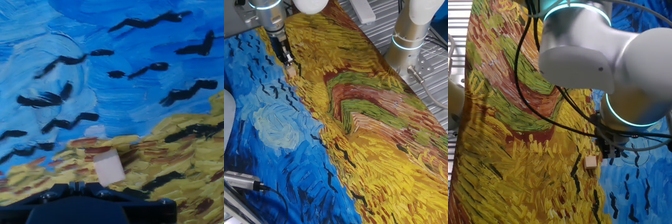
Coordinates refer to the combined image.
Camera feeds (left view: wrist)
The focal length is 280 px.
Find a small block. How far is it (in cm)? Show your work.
Pixel: (108, 167)
Opposite edges: (103, 152), (113, 182)
Apparent size = √((113 - 103)² + (182 - 152)²) = 32 px
Actual size ≈ 3.6 cm
Distance = focal length × actual size / apparent size = 280 × 3.6 / 32 = 31.5 cm
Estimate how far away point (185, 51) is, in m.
0.332
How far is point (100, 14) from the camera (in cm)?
33.2
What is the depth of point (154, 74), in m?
0.336
